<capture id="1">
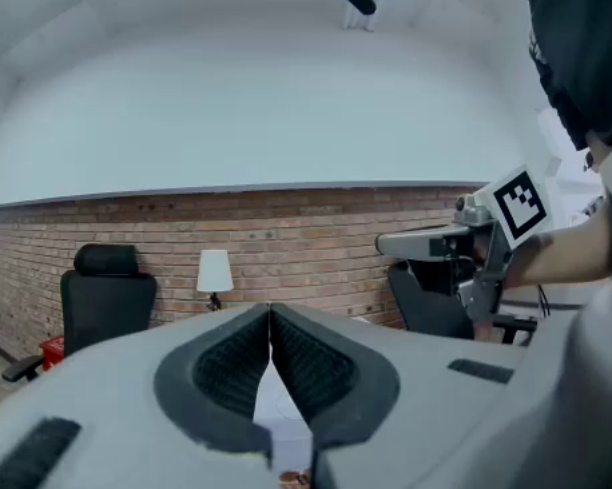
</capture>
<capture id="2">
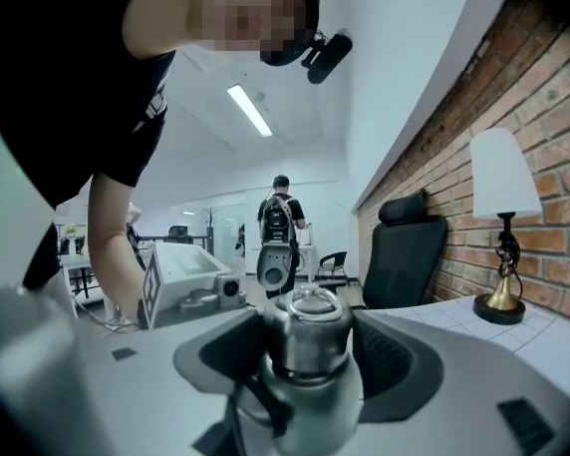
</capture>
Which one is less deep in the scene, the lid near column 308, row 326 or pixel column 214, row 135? the lid near column 308, row 326
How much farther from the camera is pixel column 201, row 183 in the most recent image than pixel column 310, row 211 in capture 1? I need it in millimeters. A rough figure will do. 2944 millimetres
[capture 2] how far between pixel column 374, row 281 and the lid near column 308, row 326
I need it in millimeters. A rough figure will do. 938 millimetres
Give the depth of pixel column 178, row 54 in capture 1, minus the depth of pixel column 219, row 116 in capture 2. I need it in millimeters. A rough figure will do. -1685 millimetres
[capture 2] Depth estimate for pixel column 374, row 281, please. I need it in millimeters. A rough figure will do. 796 millimetres
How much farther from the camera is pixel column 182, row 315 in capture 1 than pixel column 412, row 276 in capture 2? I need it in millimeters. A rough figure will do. 387 millimetres
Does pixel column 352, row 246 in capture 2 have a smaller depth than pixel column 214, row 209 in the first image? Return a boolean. false
